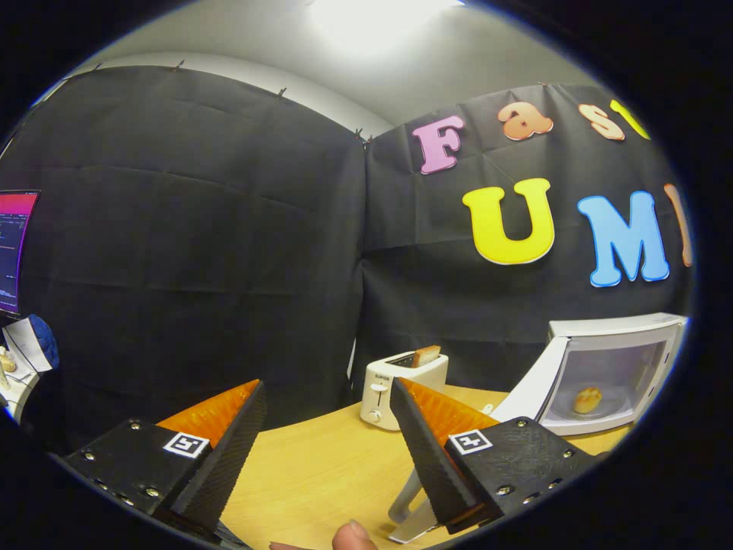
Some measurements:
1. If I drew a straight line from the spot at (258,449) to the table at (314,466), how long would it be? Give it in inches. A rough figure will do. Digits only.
5
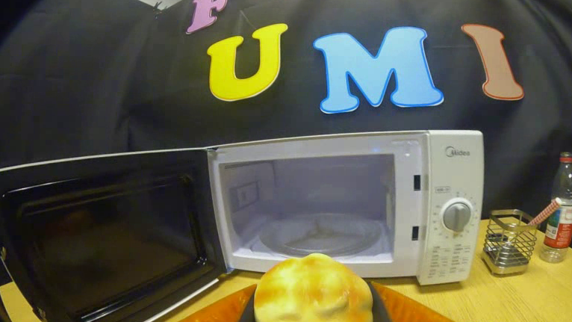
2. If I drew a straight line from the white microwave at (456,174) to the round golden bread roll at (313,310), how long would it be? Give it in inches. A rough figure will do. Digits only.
9
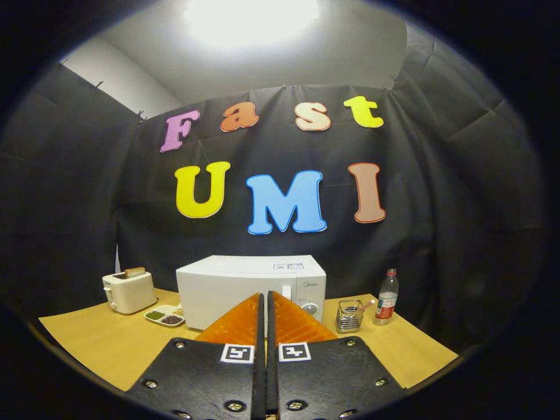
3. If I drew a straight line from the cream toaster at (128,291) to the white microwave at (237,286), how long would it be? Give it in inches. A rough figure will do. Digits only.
18
